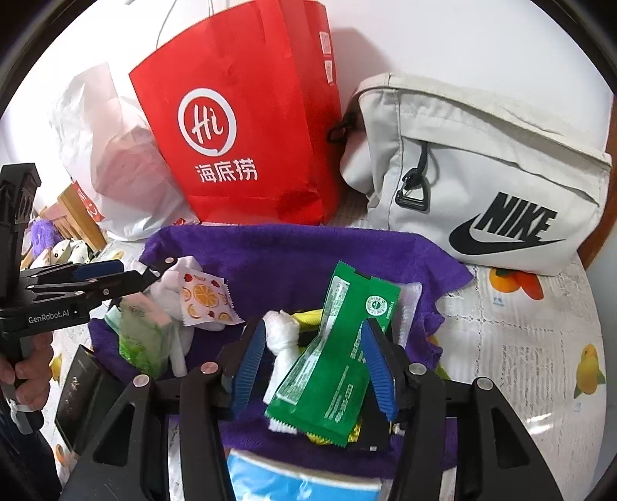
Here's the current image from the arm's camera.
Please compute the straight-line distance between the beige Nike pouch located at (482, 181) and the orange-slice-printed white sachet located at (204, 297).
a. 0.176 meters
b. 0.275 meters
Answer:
b.
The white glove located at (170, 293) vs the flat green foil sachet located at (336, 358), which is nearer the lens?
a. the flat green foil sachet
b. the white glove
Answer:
a.
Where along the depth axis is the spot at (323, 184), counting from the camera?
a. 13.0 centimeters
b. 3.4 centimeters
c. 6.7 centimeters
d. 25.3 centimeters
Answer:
d.
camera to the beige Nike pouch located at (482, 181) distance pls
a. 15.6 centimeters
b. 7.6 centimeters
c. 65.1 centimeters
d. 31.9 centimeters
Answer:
a.
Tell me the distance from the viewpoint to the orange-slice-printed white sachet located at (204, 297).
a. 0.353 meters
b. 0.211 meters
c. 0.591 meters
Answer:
b.
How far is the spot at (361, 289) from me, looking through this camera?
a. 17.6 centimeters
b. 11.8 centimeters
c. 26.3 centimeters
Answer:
a.
